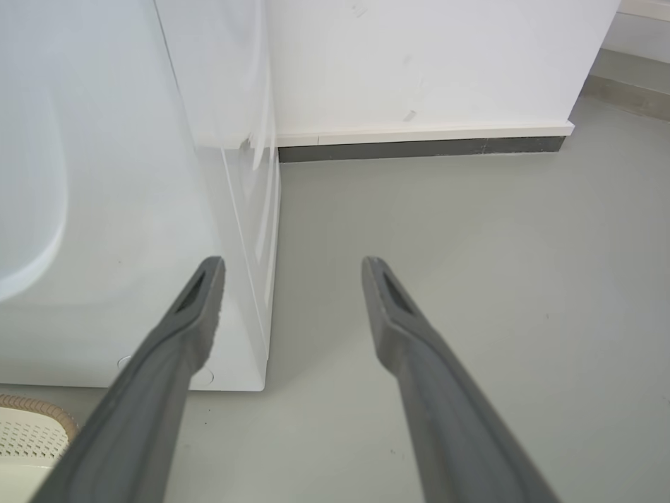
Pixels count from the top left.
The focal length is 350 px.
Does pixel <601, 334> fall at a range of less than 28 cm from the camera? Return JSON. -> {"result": false}
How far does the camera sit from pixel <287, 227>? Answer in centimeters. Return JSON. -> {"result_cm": 71.8}
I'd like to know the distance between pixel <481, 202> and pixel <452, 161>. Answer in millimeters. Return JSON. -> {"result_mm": 157}
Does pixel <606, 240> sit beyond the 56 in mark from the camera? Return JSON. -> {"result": false}
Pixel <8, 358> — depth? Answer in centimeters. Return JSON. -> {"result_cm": 36.3}
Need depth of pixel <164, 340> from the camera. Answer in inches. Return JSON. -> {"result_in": 2.9}
